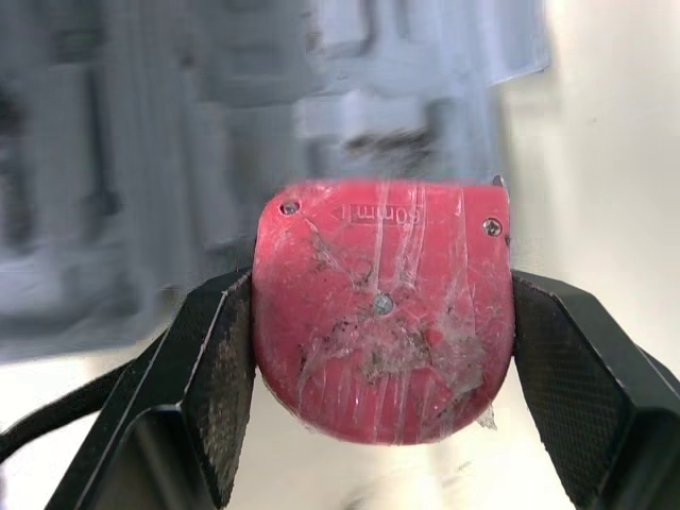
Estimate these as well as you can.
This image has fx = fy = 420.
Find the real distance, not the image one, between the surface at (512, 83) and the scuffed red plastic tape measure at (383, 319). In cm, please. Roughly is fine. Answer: 13 cm
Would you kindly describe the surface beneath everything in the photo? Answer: A pale, off-white surface
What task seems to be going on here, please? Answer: Picking up or placing a handheld item
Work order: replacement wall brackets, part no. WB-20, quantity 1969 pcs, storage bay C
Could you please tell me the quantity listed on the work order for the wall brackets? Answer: 1969 pcs
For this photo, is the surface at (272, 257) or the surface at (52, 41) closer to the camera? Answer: The surface at (272, 257)
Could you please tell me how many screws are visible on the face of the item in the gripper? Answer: Three screws
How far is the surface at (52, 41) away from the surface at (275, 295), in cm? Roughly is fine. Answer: 14 cm
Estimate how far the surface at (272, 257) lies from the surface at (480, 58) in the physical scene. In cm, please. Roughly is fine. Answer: 12 cm
